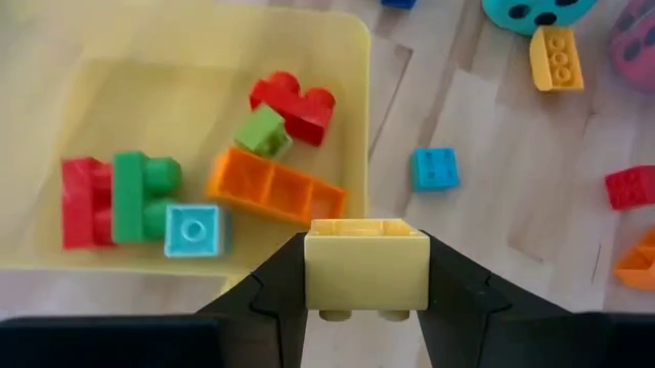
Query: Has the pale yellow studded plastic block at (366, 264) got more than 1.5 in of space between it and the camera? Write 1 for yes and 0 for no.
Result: 1
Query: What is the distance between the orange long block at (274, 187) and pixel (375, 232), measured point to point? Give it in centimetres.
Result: 14.7 cm
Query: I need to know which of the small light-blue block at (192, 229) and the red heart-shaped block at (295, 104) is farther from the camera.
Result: the red heart-shaped block
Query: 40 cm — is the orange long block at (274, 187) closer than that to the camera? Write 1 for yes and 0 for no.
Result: 1
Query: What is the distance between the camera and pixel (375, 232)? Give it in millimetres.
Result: 99 mm
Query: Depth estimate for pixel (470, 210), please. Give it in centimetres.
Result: 28.0 cm
